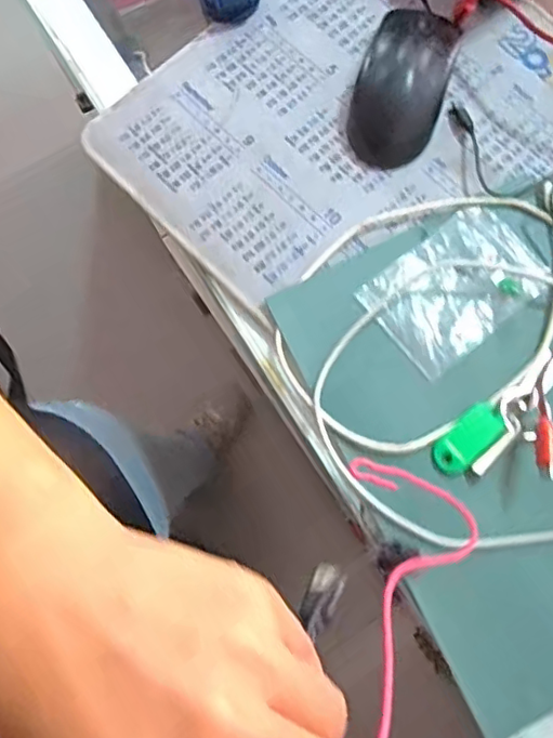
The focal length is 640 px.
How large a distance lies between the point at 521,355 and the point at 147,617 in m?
0.280

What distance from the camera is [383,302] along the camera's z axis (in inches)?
14.75

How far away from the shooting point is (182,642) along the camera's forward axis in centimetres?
15.7

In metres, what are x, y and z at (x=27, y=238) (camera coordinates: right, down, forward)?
(-0.614, -0.328, 1.618)

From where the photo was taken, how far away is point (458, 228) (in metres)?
0.384

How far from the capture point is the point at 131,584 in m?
0.169

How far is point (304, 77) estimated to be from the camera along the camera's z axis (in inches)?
16.64

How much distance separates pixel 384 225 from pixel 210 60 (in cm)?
17.2

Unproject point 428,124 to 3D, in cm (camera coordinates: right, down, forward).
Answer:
(9.9, -15.9, 40.0)

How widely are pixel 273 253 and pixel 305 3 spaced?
18.9cm

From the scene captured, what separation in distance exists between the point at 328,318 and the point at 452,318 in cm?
7.5

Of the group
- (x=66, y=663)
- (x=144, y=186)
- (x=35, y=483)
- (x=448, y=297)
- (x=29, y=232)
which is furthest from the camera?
(x=29, y=232)

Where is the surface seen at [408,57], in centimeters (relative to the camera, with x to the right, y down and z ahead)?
(8.4, -19.8, 38.9)

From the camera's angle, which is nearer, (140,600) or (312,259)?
(140,600)

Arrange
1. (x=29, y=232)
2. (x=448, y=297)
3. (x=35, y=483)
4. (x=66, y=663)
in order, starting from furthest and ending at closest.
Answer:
(x=29, y=232)
(x=448, y=297)
(x=35, y=483)
(x=66, y=663)

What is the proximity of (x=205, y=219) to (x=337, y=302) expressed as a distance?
0.103 metres

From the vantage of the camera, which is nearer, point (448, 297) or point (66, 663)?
point (66, 663)

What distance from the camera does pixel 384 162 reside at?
15.96 inches

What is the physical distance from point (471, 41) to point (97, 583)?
1.349 feet

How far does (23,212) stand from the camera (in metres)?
1.604

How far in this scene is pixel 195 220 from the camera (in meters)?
0.410

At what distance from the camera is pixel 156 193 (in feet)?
1.360

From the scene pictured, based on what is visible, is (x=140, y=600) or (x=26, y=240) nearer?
(x=140, y=600)
